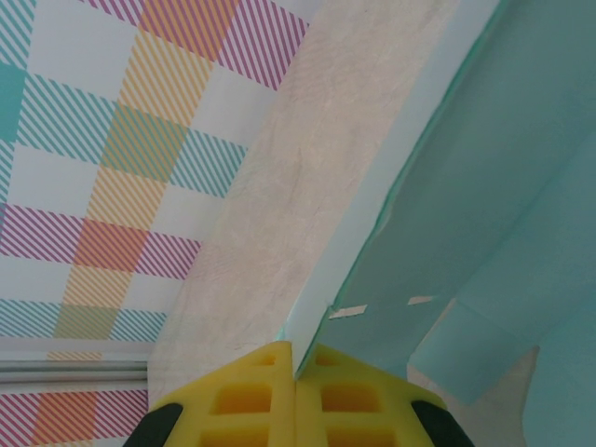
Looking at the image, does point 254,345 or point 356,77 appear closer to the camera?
point 356,77

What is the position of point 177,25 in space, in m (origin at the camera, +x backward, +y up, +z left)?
(-0.395, 0.217, 0.126)

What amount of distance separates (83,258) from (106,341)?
0.204 m

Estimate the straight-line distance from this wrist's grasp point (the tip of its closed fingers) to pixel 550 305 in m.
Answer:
0.114

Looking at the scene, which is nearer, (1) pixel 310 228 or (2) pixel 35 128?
(1) pixel 310 228

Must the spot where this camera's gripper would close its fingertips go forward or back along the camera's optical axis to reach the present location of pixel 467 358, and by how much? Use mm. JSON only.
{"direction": "forward", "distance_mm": 71}

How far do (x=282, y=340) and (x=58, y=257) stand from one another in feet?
1.821

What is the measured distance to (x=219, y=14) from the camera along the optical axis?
40.0 centimetres

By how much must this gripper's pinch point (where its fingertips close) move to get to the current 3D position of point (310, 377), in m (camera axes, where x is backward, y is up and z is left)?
(0.021, 0.005, -0.003)

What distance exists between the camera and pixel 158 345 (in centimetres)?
65.6

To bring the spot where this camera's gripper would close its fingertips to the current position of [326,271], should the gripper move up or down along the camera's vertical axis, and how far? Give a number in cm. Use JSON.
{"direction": "up", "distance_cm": 2.6}

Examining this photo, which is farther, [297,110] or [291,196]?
[297,110]

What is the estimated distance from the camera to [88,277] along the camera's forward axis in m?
0.564

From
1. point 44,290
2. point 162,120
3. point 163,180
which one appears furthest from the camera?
point 44,290

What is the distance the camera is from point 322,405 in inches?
2.58

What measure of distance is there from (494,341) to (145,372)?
28.26 inches

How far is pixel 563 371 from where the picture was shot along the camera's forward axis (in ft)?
0.472

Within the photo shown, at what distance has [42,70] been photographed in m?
0.383

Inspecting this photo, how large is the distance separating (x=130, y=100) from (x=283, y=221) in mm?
236

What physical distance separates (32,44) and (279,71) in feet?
0.867

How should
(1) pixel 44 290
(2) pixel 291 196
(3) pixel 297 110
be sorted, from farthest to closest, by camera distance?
(1) pixel 44 290 > (3) pixel 297 110 > (2) pixel 291 196

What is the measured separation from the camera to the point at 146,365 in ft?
2.376

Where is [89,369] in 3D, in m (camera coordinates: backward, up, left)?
(-0.671, -0.268, 0.376)

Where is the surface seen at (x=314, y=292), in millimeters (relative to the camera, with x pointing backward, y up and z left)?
(-77, -14, -5)

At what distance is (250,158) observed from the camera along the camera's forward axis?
1.569ft

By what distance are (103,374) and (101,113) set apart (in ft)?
1.641

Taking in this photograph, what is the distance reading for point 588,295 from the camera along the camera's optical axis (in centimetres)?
13.7
